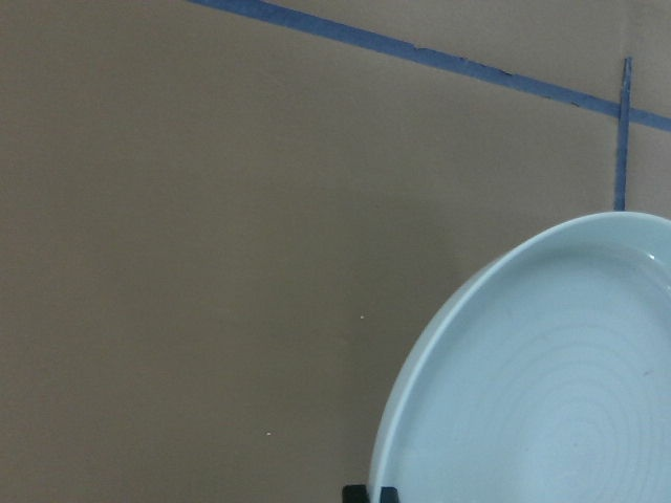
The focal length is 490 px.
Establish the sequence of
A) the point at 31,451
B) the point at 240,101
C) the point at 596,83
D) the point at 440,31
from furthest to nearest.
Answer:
the point at 596,83
the point at 440,31
the point at 240,101
the point at 31,451

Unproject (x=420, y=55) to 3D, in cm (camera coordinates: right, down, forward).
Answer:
(4.8, -11.5, 27.5)

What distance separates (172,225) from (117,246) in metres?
0.025

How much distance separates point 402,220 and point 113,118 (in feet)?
0.490

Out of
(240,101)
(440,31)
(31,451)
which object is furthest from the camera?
(440,31)

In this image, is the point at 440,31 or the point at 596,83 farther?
the point at 596,83

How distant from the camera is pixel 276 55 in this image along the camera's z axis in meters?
0.246

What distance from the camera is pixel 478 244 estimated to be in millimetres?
289

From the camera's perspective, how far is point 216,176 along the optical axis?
0.233m

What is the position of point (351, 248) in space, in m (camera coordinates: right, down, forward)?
(0.009, -0.006, 0.258)

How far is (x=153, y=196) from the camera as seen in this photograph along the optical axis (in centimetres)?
22.2

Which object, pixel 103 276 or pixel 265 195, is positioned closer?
pixel 103 276

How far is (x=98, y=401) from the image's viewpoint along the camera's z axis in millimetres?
212

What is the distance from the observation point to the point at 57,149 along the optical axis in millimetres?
208

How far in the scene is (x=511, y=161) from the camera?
29.8cm

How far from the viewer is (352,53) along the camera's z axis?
0.260m

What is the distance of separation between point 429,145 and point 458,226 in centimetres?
4.9

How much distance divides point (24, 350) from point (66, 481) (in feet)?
0.190

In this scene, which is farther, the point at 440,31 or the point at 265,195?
the point at 440,31

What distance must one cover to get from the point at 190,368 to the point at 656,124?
0.349 meters

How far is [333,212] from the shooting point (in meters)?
0.255

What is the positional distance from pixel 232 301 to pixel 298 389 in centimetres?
5.5

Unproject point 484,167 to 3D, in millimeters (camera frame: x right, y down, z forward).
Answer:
(88, -55, 291)
